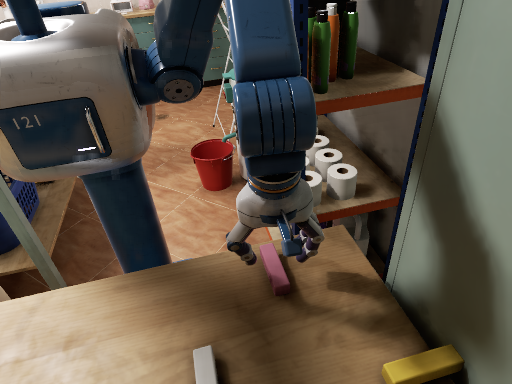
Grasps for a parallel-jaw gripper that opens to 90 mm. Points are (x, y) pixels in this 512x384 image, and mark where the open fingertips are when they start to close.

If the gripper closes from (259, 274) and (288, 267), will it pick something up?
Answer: Yes

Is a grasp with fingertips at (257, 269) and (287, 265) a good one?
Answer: Yes

